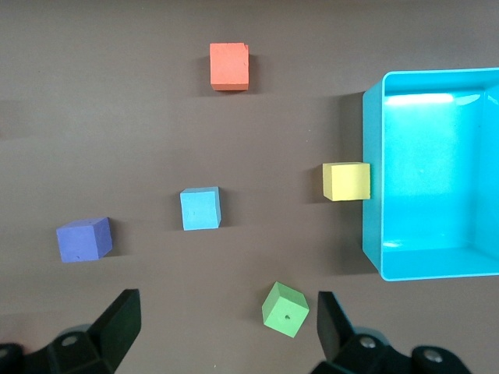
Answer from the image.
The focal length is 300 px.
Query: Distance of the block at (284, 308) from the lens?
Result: 52.3 cm
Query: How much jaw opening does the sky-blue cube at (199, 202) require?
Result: 6.1 cm
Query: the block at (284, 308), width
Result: 8.0 cm
